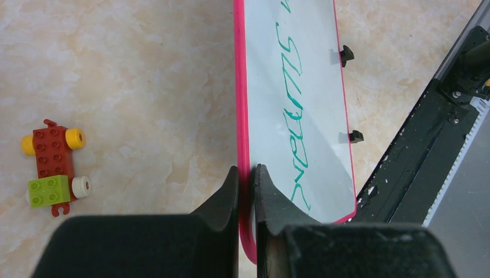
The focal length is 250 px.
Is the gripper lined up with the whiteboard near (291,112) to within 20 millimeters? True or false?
false

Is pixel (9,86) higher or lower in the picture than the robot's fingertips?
higher

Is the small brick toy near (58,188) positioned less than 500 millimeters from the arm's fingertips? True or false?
true

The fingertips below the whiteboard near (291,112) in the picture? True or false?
true

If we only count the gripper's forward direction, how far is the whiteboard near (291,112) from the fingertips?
roughly 2.7 inches

